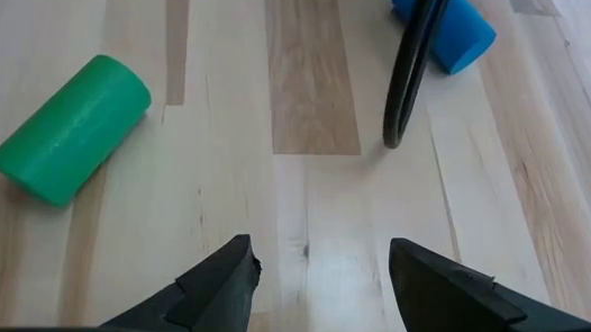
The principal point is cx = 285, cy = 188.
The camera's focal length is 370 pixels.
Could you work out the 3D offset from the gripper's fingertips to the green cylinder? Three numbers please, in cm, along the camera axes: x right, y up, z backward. -9.9, 3.3, -2.8
